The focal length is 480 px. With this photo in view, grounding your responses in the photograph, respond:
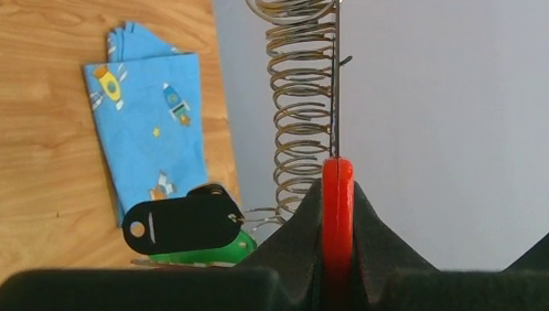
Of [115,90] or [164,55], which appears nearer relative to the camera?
[115,90]

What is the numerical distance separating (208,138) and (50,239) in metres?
0.299

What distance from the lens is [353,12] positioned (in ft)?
2.389

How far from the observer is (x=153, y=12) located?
0.582 metres

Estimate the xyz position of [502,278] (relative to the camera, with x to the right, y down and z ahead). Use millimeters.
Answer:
(16, 9, 33)

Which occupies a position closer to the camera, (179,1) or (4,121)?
(4,121)

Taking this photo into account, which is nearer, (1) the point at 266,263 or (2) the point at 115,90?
(1) the point at 266,263

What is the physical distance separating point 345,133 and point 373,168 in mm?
70

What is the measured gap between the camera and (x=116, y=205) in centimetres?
48.5

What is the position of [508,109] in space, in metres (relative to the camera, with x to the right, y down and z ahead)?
(0.350, -0.068, 0.669)

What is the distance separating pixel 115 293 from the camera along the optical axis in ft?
0.120

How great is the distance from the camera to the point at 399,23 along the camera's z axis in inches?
27.84

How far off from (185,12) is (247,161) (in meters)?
0.264

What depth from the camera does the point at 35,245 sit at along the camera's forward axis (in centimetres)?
39.5

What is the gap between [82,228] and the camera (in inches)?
17.40

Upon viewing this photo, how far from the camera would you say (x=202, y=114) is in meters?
0.670

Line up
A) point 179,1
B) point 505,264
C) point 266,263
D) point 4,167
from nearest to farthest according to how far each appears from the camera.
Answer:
point 266,263 < point 4,167 < point 179,1 < point 505,264

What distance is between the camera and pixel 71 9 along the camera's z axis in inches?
17.87

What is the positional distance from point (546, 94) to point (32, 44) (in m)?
0.640

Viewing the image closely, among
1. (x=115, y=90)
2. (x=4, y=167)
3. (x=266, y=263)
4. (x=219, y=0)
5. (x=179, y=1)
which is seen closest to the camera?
(x=266, y=263)

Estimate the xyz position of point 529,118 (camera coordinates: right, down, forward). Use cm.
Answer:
(37.9, -5.4, 66.0)

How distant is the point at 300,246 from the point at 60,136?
1.256ft

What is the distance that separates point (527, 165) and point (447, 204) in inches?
5.26
